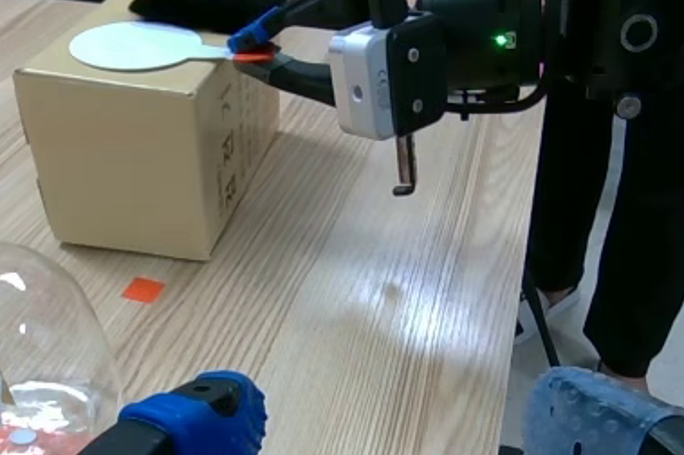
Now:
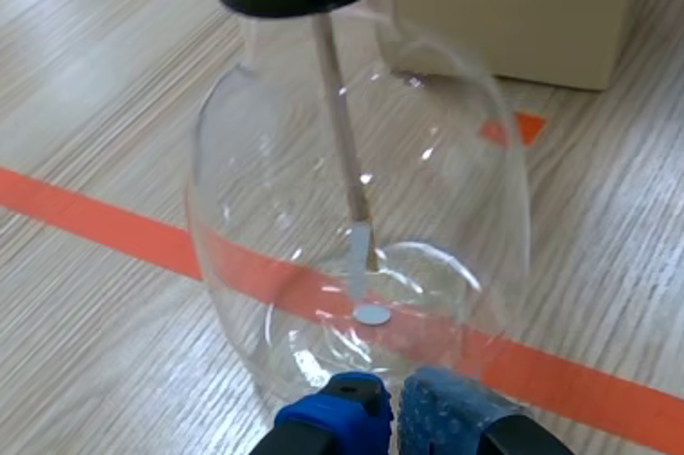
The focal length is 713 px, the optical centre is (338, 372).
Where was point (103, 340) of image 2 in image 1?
out of view
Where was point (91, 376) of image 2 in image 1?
out of view
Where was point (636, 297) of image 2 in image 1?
hidden
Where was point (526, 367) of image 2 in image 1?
out of view
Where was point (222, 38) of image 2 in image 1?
out of view
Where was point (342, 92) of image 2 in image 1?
out of view
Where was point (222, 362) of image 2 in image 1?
out of view
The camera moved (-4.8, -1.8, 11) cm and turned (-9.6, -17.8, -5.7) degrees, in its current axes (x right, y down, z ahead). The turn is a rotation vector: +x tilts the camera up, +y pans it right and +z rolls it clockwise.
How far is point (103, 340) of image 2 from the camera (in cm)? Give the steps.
Same point in image 1: out of view, so can't triangulate
Depth ~ 25.8 cm
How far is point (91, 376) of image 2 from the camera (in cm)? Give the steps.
Same point in image 1: out of view, so can't triangulate
Depth ~ 24.9 cm
